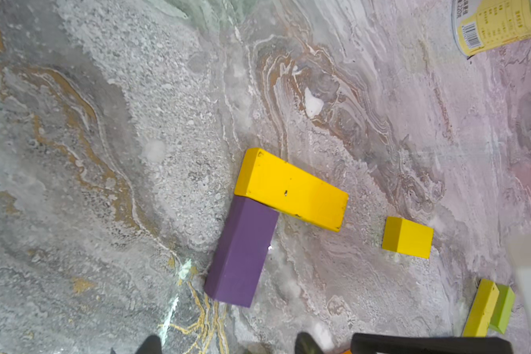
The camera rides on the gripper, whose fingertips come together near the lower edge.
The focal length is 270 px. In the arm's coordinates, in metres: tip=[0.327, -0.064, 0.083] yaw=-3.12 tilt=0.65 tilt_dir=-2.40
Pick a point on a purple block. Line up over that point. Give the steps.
Purple block: at (240, 251)
Spot straight below the gripper: (169, 280)
Error right in the picture ~ 0.039 m
Error up in the picture ~ 0.015 m
Picture right, in the arm's axes = (cos(yaw), sin(yaw)) = (cos(-3.12), sin(-3.12)) = (-1.000, -0.022)
Picture up, in the arm's axes = (-sin(yaw), cos(yaw)) = (0.022, -1.000)
Move = error right * picture right + error up * picture up = 0.039 * (-1.000, -0.022) + 0.015 * (0.022, -1.000) = (-0.039, -0.016) m
Target = tip + move = (0.327, -0.064) + (-0.039, -0.016) = (0.288, -0.080) m
Distance to move = sqrt((-0.039)**2 + (-0.016)**2) = 0.042 m
Lined up to begin with (within 0.02 m)? 0.042 >= 0.02, so no
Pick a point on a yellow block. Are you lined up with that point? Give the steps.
Yellow block: at (293, 188)
Spot straight below the gripper: (169, 280)
Error right in the picture ~ 0.080 m
Error up in the picture ~ 0.050 m
Picture right, in the arm's axes = (cos(yaw), sin(yaw)) = (cos(-3.12), sin(-3.12)) = (-1.000, -0.022)
Picture up, in the arm's axes = (-sin(yaw), cos(yaw)) = (0.022, -1.000)
Move = error right * picture right + error up * picture up = 0.080 * (-1.000, -0.022) + 0.050 * (0.022, -1.000) = (-0.079, -0.052) m
Target = tip + move = (0.327, -0.064) + (-0.079, -0.052) = (0.248, -0.116) m
Distance to move = sqrt((-0.079)**2 + (-0.052)**2) = 0.095 m
Lined up (within 0.02 m)? 0.095 >= 0.02, so no
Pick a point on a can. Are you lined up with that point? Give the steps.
Can: at (503, 6)
Spot straight below the gripper: (169, 280)
Error right in the picture ~ 0.323 m
Error up in the picture ~ 0.213 m
Picture right, in the arm's axes = (cos(yaw), sin(yaw)) = (cos(-3.12), sin(-3.12)) = (-1.000, -0.022)
Picture up, in the arm's axes = (-sin(yaw), cos(yaw)) = (0.022, -1.000)
Move = error right * picture right + error up * picture up = 0.323 * (-1.000, -0.022) + 0.213 * (0.022, -1.000) = (-0.318, -0.220) m
Target = tip + move = (0.327, -0.064) + (-0.318, -0.220) = (0.009, -0.284) m
Distance to move = sqrt((-0.318)**2 + (-0.220)**2) = 0.387 m
Lined up (within 0.02 m)? 0.387 >= 0.02, so no
